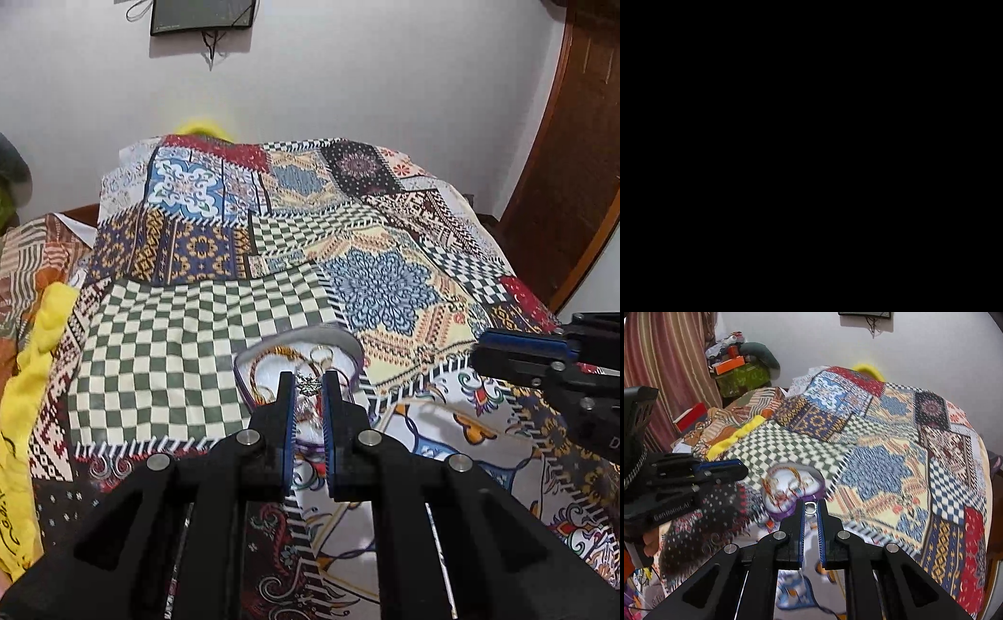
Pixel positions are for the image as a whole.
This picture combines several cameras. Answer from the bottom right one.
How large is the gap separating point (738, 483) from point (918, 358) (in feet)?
4.399

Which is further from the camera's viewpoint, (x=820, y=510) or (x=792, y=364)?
(x=792, y=364)

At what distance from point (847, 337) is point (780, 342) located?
2.229ft

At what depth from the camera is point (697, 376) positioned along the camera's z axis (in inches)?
44.94

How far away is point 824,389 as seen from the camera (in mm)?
482

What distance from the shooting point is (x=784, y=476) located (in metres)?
0.258

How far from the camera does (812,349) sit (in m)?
1.123

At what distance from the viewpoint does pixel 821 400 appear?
46.6 centimetres

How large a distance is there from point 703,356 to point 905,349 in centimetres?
190.9

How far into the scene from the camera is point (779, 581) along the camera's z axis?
0.445 feet

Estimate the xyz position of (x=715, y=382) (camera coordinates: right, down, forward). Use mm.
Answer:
(-1074, -917, 1300)

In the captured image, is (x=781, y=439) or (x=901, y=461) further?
(x=781, y=439)

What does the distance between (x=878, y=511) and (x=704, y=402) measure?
1.893 meters

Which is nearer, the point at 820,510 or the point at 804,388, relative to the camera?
the point at 820,510

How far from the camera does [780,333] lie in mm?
1089

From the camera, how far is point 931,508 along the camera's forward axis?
0.634 ft

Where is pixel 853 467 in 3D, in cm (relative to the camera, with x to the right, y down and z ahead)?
(7.1, 0.3, 27.4)
